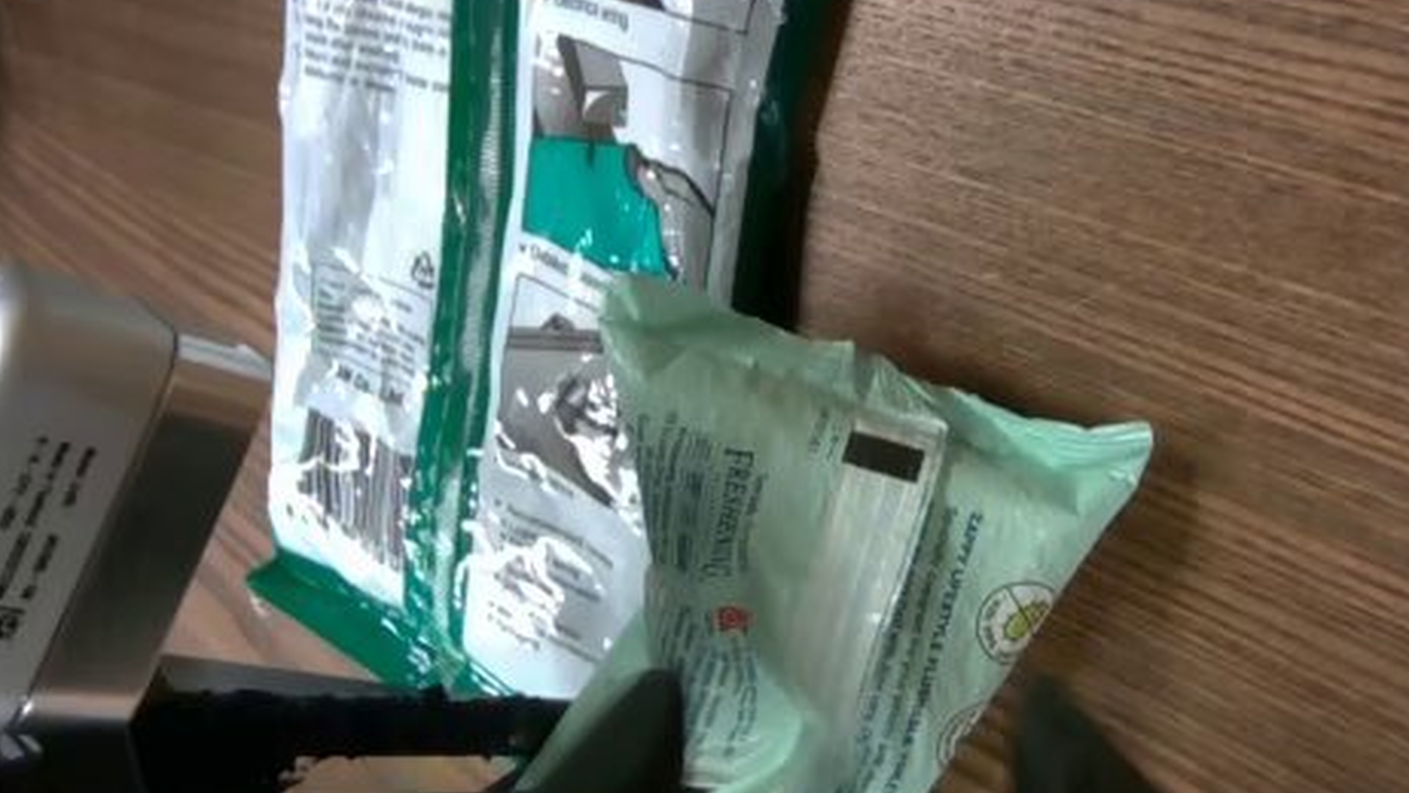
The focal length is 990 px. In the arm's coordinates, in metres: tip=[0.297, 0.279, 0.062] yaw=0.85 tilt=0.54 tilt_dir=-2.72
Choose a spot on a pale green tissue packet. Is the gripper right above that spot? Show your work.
Pale green tissue packet: at (879, 513)
Spot straight below the gripper: (1004, 558)
Error right in the picture ≈ -0.014 m
Error up in the picture ≈ 0.006 m
Picture right, in the arm's axes = (cos(yaw), sin(yaw)) = (cos(0.85), sin(0.85)) = (0.660, 0.751)
Picture up, in the arm's axes = (-sin(yaw), cos(yaw)) = (-0.751, 0.660)
Move = error right × picture right + error up × picture up = -0.014 × (0.660, 0.751) + 0.006 × (-0.751, 0.660) = (-0.014, -0.007) m
New position = tip + move = (0.297, 0.279) + (-0.014, -0.007) = (0.283, 0.272) m
Length of the move = √((-0.014)² + (-0.007)²) = 0.016 m
Lined up (within 0.02 m)? 0.016 < 0.02, so yes
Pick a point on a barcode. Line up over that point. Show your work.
Barcode: at (358, 468)
Spot straight below the gripper: (1004, 558)
Error right in the picture ≈ -0.166 m
Error up in the picture ≈ -0.021 m (measured in the arm's xy plane; from this camera angle, the point appears above the landing spot)
Picture right, in the arm's axes = (cos(yaw), sin(yaw)) = (cos(0.85), sin(0.85)) = (0.660, 0.751)
Picture up, in the arm's axes = (-sin(yaw), cos(yaw)) = (-0.751, 0.660)
Move = error right × picture right + error up × picture up = -0.166 × (0.660, 0.751) + (-0.021) × (-0.751, 0.660) = (-0.094, -0.139) m
New position = tip + move = (0.297, 0.279) + (-0.094, -0.139) = (0.203, 0.140) m
Length of the move = √((-0.094)² + (-0.139)²) = 0.168 m
Already lined up (within 0.02 m)? 0.168 ≥ 0.02, so no
